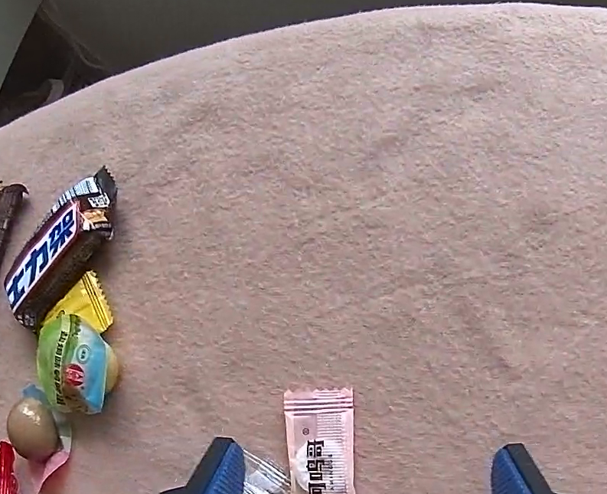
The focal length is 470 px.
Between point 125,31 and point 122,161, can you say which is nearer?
point 122,161

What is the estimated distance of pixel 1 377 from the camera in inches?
7.92

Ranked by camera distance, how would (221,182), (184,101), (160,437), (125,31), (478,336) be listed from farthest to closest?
(125,31) > (184,101) > (221,182) > (160,437) > (478,336)

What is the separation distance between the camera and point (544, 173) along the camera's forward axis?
14.0 centimetres

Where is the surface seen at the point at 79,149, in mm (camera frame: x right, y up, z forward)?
(-116, 54, 223)

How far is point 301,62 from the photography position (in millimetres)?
187

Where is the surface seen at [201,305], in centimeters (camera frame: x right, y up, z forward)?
(-3.7, -2.0, 16.8)

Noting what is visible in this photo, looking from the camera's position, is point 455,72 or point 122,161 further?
point 122,161

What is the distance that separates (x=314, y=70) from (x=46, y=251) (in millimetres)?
133

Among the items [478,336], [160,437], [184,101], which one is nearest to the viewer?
[478,336]

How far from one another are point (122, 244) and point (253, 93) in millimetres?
82

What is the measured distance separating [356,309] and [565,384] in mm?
69

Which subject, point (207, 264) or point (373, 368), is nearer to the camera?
point (373, 368)

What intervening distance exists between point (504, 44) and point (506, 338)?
113mm

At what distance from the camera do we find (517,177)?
0.14 meters

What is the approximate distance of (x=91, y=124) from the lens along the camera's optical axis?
225 mm

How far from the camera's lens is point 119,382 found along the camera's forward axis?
0.17m

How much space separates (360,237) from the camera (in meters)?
0.15

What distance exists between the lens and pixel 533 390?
122 millimetres

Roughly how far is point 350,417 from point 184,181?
0.11 metres

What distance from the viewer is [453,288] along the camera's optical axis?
0.458 ft

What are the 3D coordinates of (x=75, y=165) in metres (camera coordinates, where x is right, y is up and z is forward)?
(-0.117, 0.045, 0.220)

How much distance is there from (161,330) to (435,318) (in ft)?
0.33
